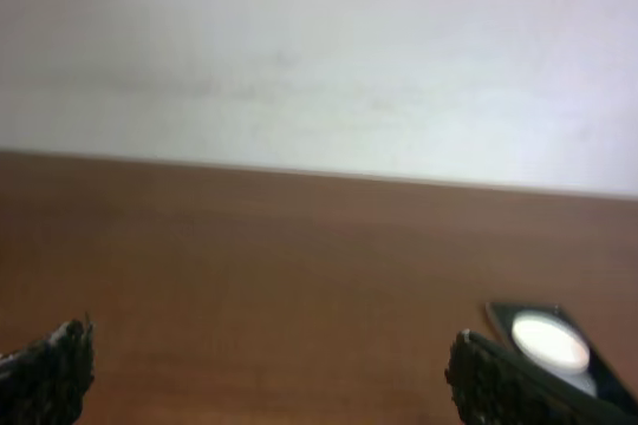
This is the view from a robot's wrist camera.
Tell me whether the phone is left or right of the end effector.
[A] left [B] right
B
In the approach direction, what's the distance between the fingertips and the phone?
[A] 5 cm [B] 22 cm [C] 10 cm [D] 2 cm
B
